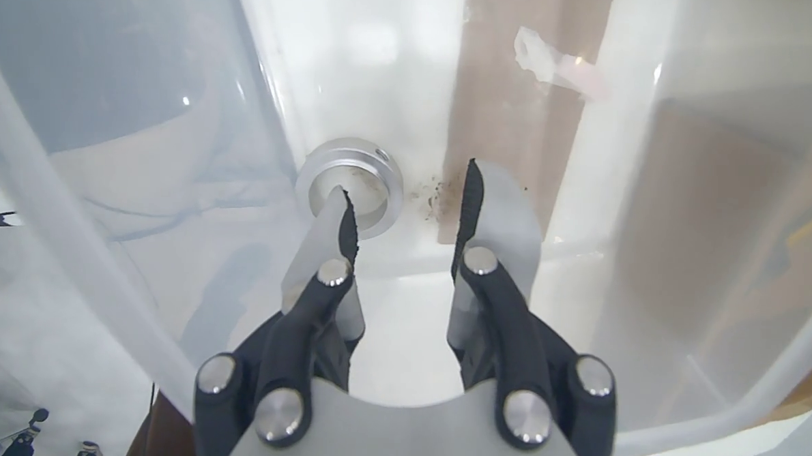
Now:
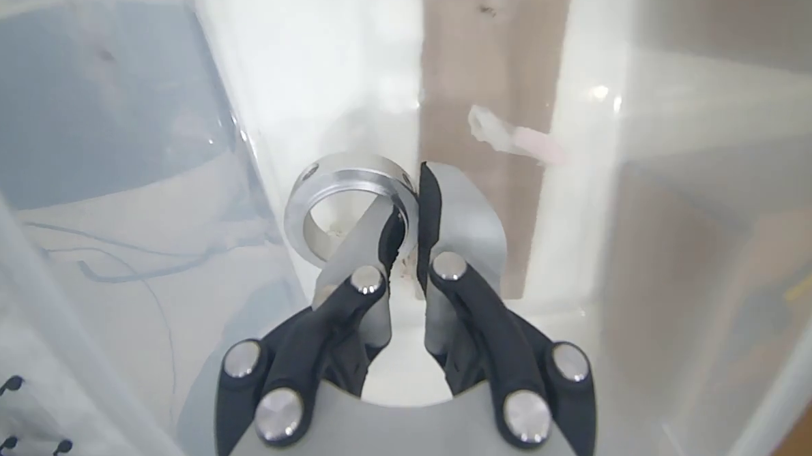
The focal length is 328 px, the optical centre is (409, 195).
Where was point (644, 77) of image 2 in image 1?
[696, 7]
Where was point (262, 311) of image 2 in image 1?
[282, 255]
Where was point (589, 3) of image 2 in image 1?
out of view
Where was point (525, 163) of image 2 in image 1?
[567, 97]
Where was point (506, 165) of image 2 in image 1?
[547, 98]
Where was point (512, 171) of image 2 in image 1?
[552, 104]
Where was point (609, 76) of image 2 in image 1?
[661, 3]
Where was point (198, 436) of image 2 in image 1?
hidden
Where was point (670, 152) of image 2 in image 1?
[721, 84]
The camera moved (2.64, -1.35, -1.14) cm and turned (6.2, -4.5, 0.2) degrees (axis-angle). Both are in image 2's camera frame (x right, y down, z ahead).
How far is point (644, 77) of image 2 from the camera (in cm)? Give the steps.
In image 1: (696, 7)
Lens distortion: too large to triangulate
Depth ≈ 13.0 cm
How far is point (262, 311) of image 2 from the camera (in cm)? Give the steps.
In image 1: (282, 255)
Lens distortion: small
With the camera's turn undone = (282, 255) rotated by (-6.2, 4.5, -0.2) degrees = (308, 291)
Parallax in x = 308 - 262 = 46 px
Pixels from centre = 308 - 409 = -101 px
Depth = (focal length · move right - pixels from centre · move ahead) / parallax = (328 · 2.64 - (-101) · (-1.14)) / 46 = (865.92 - 115.14) / 46 = 750.78 / 46 = 16.3 cm
